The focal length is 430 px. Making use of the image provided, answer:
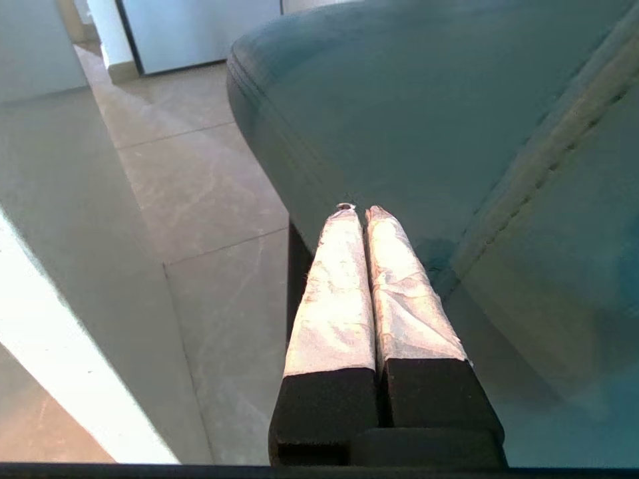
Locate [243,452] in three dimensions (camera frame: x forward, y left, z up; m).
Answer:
(0.683, 0.121, -0.340)

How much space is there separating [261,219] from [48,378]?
0.86 m

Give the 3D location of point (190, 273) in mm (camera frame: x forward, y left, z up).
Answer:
(991, 294, -77)

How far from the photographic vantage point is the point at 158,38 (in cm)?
165.9

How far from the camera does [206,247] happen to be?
1050mm

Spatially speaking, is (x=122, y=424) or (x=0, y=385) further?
(x=0, y=385)

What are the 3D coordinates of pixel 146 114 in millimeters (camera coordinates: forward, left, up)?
(1521, 605, 437)

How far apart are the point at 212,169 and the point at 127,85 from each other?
0.70 metres

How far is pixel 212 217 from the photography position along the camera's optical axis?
1.13 metres

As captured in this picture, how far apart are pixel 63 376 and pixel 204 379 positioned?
1.726 ft

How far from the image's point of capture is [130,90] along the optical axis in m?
1.66

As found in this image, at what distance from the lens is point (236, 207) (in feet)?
3.81

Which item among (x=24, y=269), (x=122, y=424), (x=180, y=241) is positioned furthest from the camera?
(x=180, y=241)

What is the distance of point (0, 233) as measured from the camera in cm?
20.7

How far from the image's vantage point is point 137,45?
5.378 ft

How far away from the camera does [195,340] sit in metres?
0.85

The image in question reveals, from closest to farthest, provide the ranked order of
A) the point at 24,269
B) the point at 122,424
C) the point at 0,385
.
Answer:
the point at 24,269 → the point at 122,424 → the point at 0,385

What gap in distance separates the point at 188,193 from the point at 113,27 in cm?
82.6

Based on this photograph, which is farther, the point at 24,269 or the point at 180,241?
the point at 180,241

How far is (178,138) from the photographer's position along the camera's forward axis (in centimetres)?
141.8

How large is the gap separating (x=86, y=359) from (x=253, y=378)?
20.83 inches

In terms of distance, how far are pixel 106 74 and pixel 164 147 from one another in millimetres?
646

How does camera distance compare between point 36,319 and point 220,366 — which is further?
point 220,366
